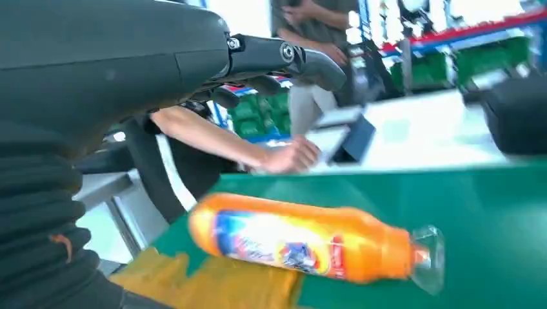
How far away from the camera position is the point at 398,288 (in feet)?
0.94

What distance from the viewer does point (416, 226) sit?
1.196 feet
